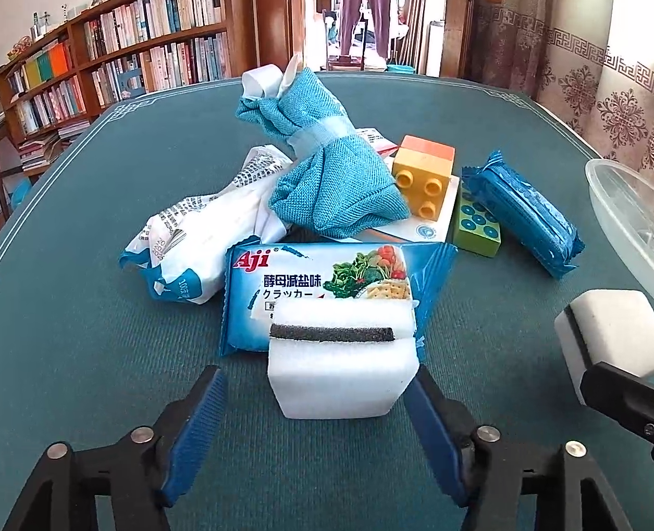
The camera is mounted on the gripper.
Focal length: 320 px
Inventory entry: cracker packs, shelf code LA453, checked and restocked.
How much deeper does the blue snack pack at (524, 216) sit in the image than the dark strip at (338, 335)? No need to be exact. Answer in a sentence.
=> Relative to the camera, the blue snack pack at (524, 216) is deeper than the dark strip at (338, 335) by 8 cm.
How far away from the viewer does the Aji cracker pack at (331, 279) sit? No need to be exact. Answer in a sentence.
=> The Aji cracker pack at (331, 279) appears at a camera distance of 13 cm.
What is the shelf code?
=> LA453
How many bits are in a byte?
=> Eight
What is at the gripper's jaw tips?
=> A white foam-like block
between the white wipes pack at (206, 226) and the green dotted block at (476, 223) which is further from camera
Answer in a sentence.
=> Of the white wipes pack at (206, 226) and the green dotted block at (476, 223), the more distant from the viewpoint is the green dotted block.
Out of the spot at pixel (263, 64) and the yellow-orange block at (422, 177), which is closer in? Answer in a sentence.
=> Between the spot at pixel (263, 64) and the yellow-orange block at (422, 177), the one closer to the camera is the yellow-orange block at (422, 177).
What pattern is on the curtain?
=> Floral motifs and a Greek key band
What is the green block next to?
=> The green block is next to the yellow and orange block.
